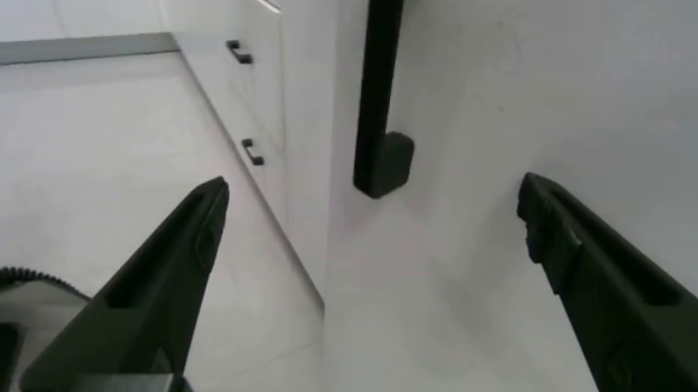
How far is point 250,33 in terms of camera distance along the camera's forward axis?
66.8cm

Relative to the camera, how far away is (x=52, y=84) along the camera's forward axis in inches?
62.36

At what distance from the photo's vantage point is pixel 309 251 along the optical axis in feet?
2.17

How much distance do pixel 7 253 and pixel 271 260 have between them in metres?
0.60

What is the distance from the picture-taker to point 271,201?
836 millimetres

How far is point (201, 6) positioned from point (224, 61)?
197 millimetres

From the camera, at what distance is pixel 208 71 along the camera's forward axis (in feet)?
3.78

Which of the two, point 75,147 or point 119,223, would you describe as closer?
point 119,223

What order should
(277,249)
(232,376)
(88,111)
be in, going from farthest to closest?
1. (88,111)
2. (277,249)
3. (232,376)

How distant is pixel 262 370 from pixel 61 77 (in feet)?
5.37

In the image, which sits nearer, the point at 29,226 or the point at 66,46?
the point at 29,226

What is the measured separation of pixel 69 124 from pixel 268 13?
1146 mm

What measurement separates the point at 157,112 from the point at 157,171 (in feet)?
1.22

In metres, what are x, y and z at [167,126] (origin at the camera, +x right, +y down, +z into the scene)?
(-0.606, -0.231, 1.307)

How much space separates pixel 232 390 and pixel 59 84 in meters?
1.56

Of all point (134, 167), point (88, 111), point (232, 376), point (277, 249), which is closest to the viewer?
point (232, 376)

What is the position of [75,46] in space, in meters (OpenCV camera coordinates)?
(-1.165, -0.637, 1.658)

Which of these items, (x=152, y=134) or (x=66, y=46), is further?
(x=66, y=46)

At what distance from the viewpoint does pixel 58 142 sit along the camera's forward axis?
1247 millimetres

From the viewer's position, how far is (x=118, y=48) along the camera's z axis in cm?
170.4

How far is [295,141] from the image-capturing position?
1.935 ft

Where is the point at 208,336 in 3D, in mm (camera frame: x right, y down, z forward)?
(-262, 262, 728)

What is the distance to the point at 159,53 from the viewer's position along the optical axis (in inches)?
69.50
